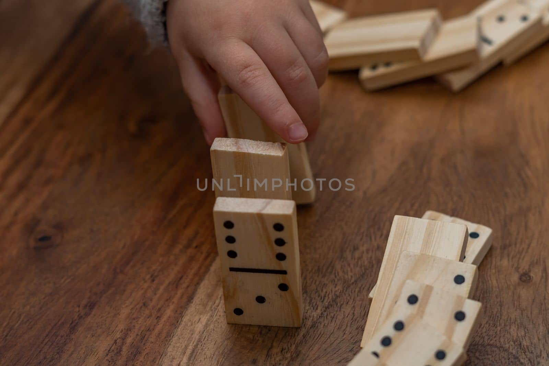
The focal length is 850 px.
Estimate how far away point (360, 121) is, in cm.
53.1
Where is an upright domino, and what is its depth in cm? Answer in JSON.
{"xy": [258, 260], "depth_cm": 39.2}
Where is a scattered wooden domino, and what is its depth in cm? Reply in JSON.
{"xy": [414, 242], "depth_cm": 41.2}
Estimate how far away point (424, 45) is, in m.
0.549
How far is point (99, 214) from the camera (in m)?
0.472
